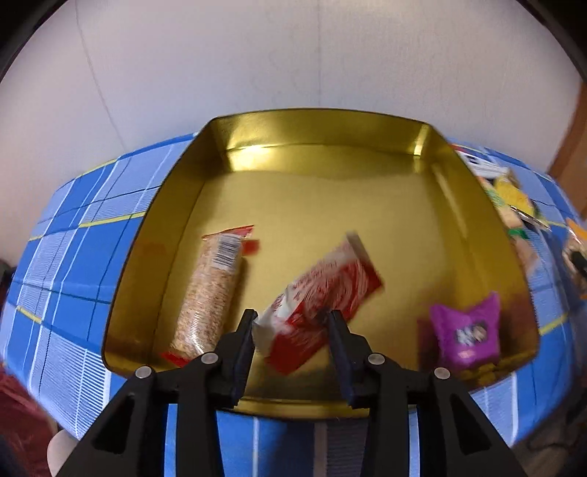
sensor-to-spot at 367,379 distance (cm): 7.0
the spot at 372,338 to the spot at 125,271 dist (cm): 16.9
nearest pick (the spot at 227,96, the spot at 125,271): spot at 125,271
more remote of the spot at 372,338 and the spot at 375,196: spot at 375,196
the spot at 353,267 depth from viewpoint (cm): 12.4
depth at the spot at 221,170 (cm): 24.3
